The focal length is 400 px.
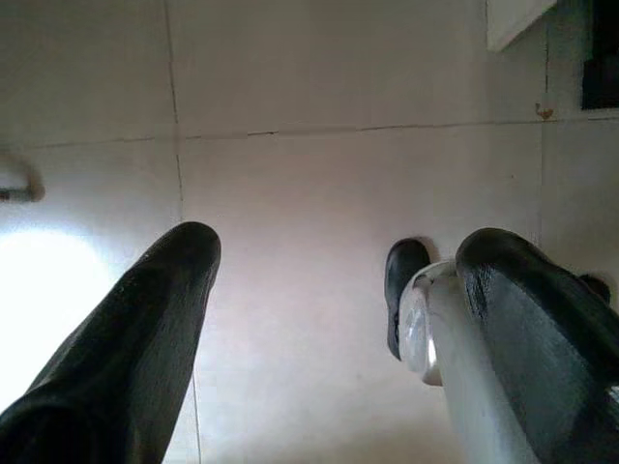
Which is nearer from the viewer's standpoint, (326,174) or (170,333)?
(170,333)

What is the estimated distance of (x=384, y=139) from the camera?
612mm

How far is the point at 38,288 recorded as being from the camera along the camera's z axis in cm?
68.4

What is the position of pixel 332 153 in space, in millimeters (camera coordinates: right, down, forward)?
(30, -121, 619)

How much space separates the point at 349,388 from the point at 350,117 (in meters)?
0.445

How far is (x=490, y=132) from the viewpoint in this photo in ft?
1.979

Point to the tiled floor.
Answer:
(289,77)

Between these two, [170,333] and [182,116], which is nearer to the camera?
[170,333]

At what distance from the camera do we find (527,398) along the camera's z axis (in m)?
0.075

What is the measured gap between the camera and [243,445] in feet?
2.287

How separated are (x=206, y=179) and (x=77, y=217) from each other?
0.761ft

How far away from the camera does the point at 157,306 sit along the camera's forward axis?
0.066 m

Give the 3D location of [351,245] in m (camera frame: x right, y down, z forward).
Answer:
(0.062, 0.023, 0.637)

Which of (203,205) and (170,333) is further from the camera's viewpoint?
(203,205)

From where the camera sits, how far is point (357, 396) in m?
0.669

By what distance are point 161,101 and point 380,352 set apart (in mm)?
536

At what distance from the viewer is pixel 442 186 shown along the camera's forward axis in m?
0.618

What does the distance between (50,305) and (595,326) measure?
2.655ft
